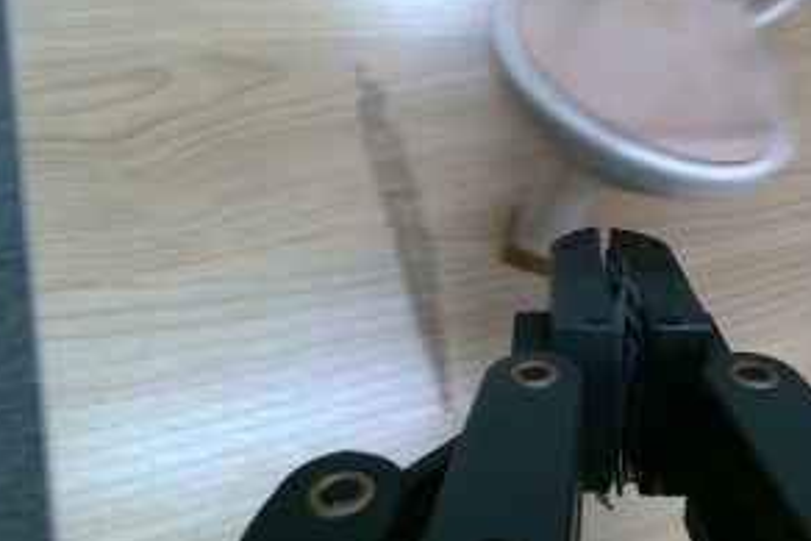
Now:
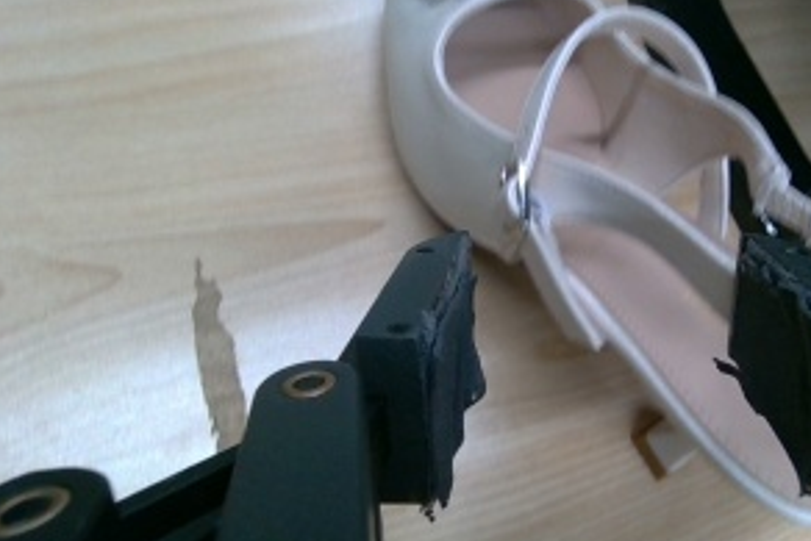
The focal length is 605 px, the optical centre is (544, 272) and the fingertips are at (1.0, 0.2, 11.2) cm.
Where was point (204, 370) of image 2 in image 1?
[374, 165]
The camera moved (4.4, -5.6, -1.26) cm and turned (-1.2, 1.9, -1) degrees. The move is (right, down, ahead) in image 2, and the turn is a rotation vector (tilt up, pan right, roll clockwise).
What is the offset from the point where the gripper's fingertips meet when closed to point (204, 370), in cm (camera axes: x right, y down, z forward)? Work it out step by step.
Same point in image 1: (374, 165)
Lens distortion: small
Corrected for the turn = (374, 165) rotated by (1.2, -1.9, 1) degrees = (353, 148)
Parallax in y = 148 − 370 = -222 px
Pixels from centre = 148 − 272 = -124 px
Depth = (focal length × move down − pixels from centre × move ahead) ÷ parallax = (605 × (-5.6) − (-124) × (-1.26)) ÷ (-222) = (-3388 − 156.24) ÷ (-222) = -3544.24 ÷ (-222) = 16.0 cm
Right of the camera = (x − centre x) × depth ÷ focal length = (204 − 544) × 16.0 ÷ 605 = -9.0 cm
Down from the camera = (y − centre y) × depth ÷ focal length = (370 − 272) × 16.0 ÷ 605 = 2.6 cm
From the fingertips = (right, down, depth) − fingertips = (-9.0, 2.6, 16.0) − (1.0, 0.2, 11.2) = (-10.0, 2.4, 4.8) cm
Between the fingers? no
